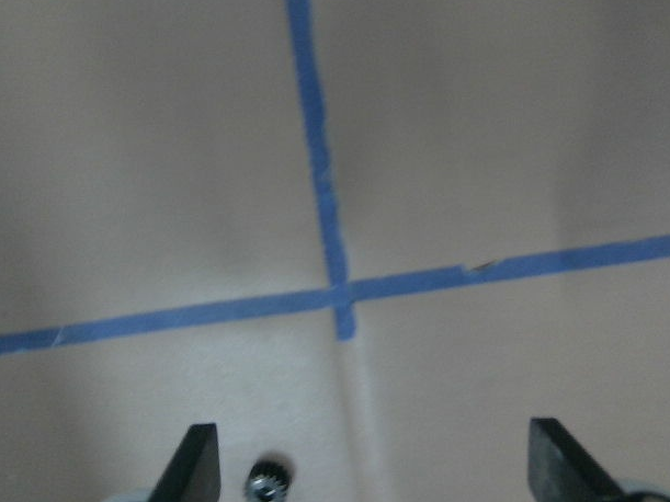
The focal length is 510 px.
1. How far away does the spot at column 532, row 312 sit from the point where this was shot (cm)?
approx. 22.6 cm
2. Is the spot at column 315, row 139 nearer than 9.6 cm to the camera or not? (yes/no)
no
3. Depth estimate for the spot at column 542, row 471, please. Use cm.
approx. 13.6 cm
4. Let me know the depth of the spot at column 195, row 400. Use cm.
approx. 25.0 cm
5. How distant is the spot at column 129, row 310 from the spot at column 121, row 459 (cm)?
approx. 8.4 cm
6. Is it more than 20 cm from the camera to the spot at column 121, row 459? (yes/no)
yes
